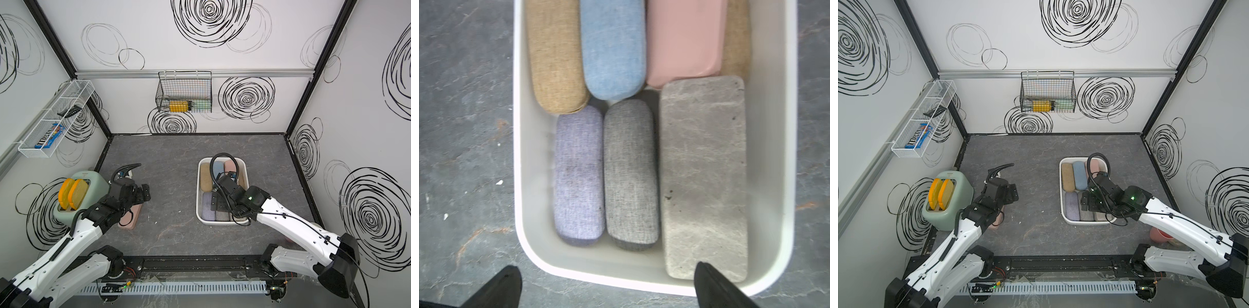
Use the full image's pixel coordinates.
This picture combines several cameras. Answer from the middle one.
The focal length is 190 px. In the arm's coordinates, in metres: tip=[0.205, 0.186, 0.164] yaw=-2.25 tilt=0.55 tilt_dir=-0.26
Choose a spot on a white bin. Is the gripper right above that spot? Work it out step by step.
White bin: at (516, 171)
Spot straight below the gripper: (635, 219)
Offset right in the image ≈ -0.122 m
Offset up in the image ≈ 0.047 m
Image right, in the arm's axes = (cos(yaw), sin(yaw)) = (cos(-2.25), sin(-2.25)) = (-0.628, -0.778)
Image up, in the arm's axes = (-sin(yaw), cos(yaw)) = (0.778, -0.628)
Move = offset right · image right + offset up · image up = -0.122 · (-0.628, -0.778) + 0.047 · (0.778, -0.628) = (0.113, 0.065) m
Goal = tip + move = (0.205, 0.186) + (0.113, 0.065) = (0.318, 0.251) m
Distance to move = √(0.113² + 0.065²) = 0.130 m
Lined up (within 0.02 m)? 0.130 ≥ 0.02, so no
